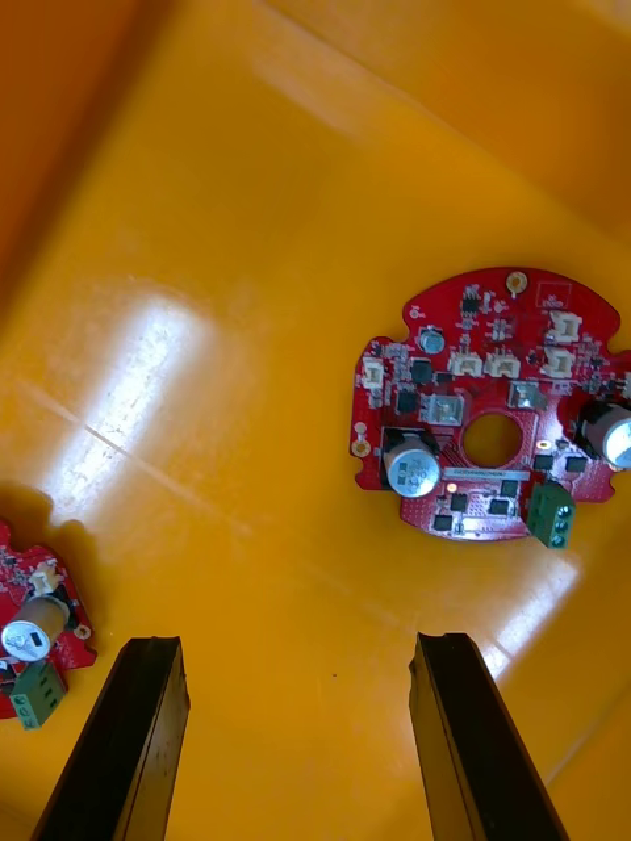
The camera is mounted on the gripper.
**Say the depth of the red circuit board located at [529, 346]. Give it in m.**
0.156 meters

